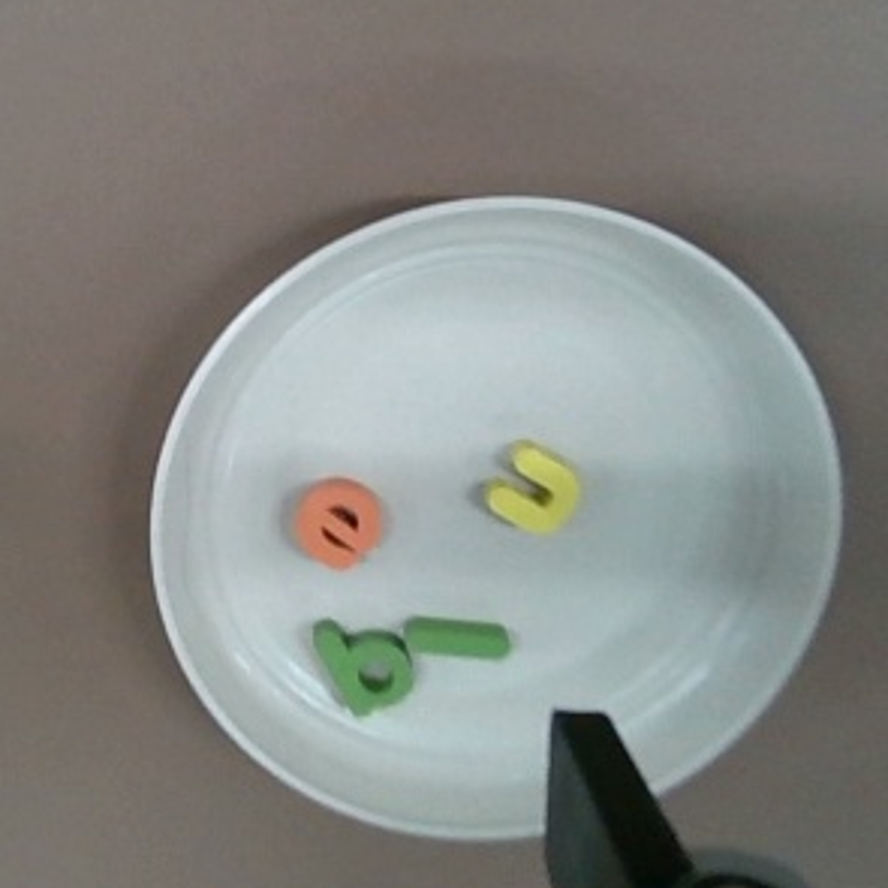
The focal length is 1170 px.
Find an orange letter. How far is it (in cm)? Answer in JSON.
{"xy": [341, 525], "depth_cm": 34.8}
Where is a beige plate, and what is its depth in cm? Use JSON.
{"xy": [705, 486], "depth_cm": 34.7}
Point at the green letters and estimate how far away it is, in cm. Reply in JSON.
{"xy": [395, 660], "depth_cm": 35.9}
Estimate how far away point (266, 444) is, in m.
0.345
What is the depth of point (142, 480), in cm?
35.7
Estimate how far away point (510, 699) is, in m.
0.367
